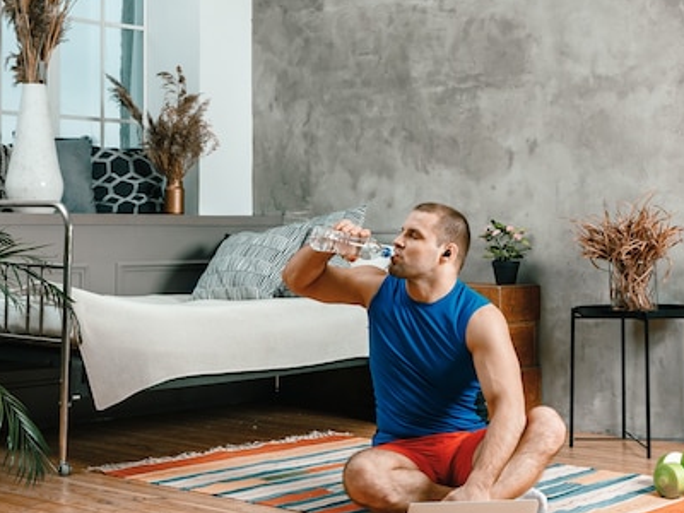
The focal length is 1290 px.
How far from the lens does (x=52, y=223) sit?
4950 millimetres

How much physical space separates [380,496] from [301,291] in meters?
0.58

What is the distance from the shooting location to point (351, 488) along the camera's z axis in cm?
335

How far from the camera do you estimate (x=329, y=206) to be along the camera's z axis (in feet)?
19.5

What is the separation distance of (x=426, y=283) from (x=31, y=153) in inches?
90.5

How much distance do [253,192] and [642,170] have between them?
2.04 m

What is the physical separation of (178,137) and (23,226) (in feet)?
3.62

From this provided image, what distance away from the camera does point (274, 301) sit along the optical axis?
4.60 meters

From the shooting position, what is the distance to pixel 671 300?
486 cm

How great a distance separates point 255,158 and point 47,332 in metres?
2.31

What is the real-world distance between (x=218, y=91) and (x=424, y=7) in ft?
3.73

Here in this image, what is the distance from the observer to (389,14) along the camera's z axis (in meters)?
5.68

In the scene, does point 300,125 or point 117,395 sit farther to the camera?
point 300,125

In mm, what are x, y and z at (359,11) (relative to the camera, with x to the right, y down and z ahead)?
(80, -1101, 5795)

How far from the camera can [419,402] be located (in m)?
3.40

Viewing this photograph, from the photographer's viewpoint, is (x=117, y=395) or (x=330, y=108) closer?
(x=117, y=395)

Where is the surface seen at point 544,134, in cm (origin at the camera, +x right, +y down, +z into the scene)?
(81, -49, 518)

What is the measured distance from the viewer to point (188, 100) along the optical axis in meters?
5.78

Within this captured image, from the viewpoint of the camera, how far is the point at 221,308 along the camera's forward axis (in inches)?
169

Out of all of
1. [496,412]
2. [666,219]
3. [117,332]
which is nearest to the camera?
[496,412]

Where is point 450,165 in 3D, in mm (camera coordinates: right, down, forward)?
(458, -387, 5478)

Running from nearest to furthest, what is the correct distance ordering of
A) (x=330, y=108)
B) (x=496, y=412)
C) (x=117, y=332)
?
(x=496, y=412) → (x=117, y=332) → (x=330, y=108)

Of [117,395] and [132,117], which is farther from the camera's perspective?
[132,117]
